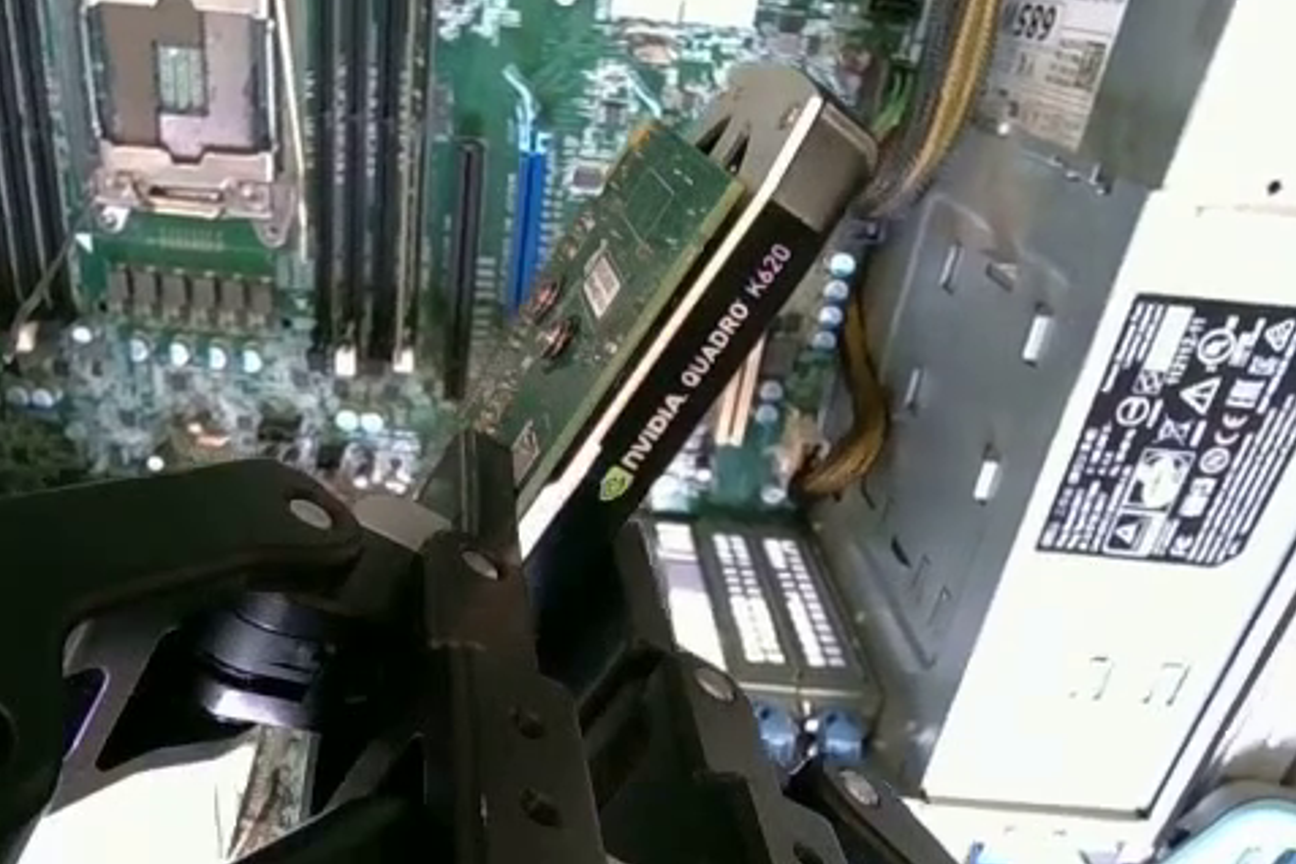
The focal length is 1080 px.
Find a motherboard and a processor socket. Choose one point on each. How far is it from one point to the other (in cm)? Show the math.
Motherboard: pixel (330, 129), depth ~ 35.2 cm
Processor socket: pixel (186, 14), depth ~ 33.6 cm
Gap across the image ~ 5.3 cm
Depth gap = 35.2 - 33.6 = 1.6 cm
Distance = sqrt(gap across the image**2 + depth gap**2) = sqrt(5.3**2 + 1.6**2) = 5.5 cm
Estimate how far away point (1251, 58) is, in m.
0.208
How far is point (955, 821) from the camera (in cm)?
30.4
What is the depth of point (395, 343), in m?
0.380
